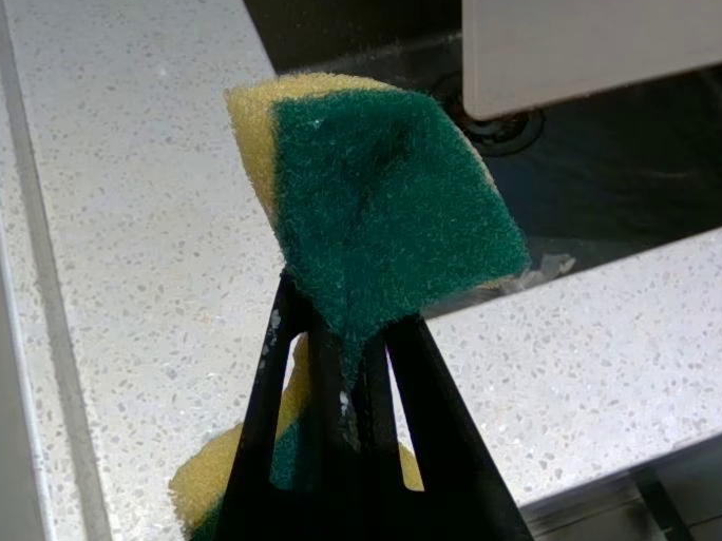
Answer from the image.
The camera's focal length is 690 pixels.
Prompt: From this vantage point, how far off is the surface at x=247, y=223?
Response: 39.8 centimetres

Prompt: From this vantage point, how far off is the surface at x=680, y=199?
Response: 69.9 centimetres

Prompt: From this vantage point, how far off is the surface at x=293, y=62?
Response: 72.6 centimetres

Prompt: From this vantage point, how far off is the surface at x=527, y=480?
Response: 30.8 centimetres

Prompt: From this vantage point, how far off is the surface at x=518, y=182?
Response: 69.5 centimetres

